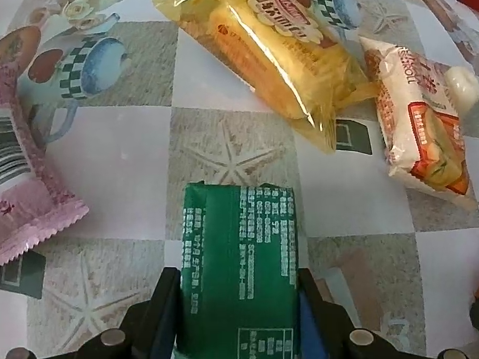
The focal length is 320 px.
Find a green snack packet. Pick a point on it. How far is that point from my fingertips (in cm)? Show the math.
Where the fingertips would meet: pixel (233, 279), depth ≈ 13.1 cm
Green snack packet: pixel (239, 323), depth ≈ 9.9 cm
Forward = object depth − fingertip depth = 9.9 − 13.1 = -3.2 cm
Right of the fingertips ≈ 0.2 cm
Down from the fingertips ≈ 0.7 cm
Total distance = √(forward² + right² + down²) = √((-3.2)² + 0.2² + 0.7²) = 3.3 cm
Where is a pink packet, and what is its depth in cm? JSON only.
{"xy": [5, 200], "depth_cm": 9.7}
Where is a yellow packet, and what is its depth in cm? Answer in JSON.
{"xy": [251, 24], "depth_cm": 12.3}
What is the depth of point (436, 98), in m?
0.139
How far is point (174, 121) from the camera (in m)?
0.150
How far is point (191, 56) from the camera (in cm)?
16.6
